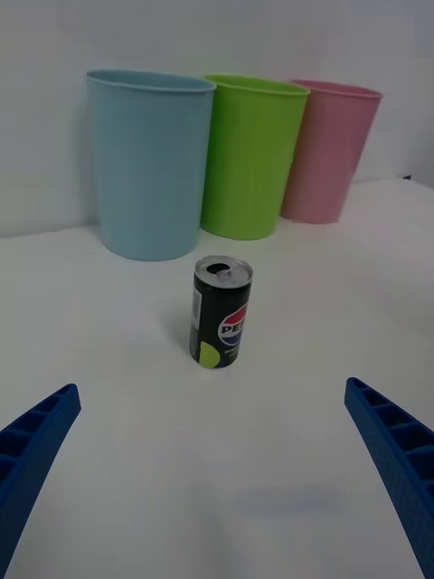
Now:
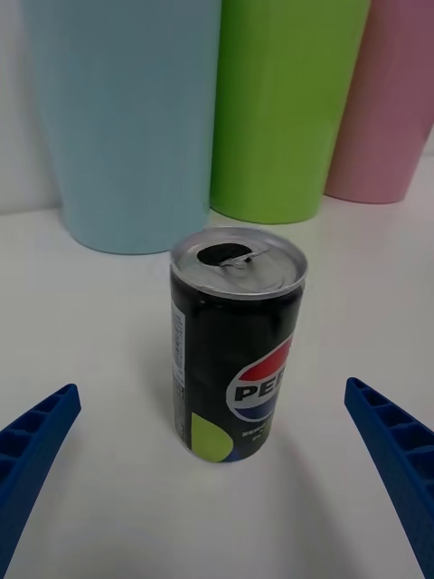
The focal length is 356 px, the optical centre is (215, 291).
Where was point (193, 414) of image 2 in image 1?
[202, 342]
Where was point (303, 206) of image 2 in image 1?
[264, 227]
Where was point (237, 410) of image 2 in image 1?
[222, 338]
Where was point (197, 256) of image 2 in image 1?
[206, 269]
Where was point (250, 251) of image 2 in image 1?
[229, 267]
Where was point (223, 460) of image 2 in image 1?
[215, 366]
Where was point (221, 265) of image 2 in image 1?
[216, 273]
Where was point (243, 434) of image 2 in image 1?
[225, 352]
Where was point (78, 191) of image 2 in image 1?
[117, 219]
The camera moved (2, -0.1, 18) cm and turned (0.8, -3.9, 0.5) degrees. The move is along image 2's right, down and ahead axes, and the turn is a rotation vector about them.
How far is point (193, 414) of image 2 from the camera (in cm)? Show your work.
Match in image 1: (202, 342)
Lens distortion: small
Without the rotation = (202, 342) rotated by (-0.8, 3.9, -0.5) degrees = (227, 347)
Disparity in y = 347 - 414 = -67 px
Pixels from centre = 347 - 291 = 56 px
Depth = (focal length * move down - pixels from centre * move ahead) / disparity = (356 * (-0.1) - 56 * 18) / (-67) = (-35.6 - 1008) / (-67) = -1043.6 / (-67) = 15.6 cm
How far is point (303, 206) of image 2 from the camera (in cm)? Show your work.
Match in image 1: (264, 227)
Lens distortion: small
Without the rotation = (264, 227) rotated by (-0.8, 3.9, -0.5) degrees = (288, 231)
Disparity in y = 231 - 206 = 25 px
Pixels from centre = 231 - 291 = -60 px
Depth = (focal length * move down - pixels from centre * move ahead) / disparity = (356 * (-0.1) - (-60) * 18) / 25 = (-35.6 - (-1080)) / 25 = 1044.4 / 25 = 41.8 cm
